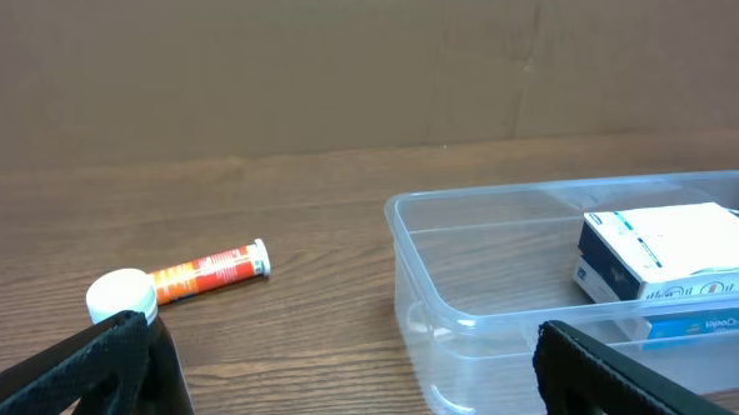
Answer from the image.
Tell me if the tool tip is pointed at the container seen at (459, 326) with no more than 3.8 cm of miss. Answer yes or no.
No
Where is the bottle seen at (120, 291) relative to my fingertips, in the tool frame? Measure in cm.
10.6 cm to the left, then 5.8 cm down, then 8.4 cm forward
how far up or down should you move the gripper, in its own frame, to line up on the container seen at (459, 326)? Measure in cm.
7.4 cm down
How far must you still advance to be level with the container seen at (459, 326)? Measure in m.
0.078 m
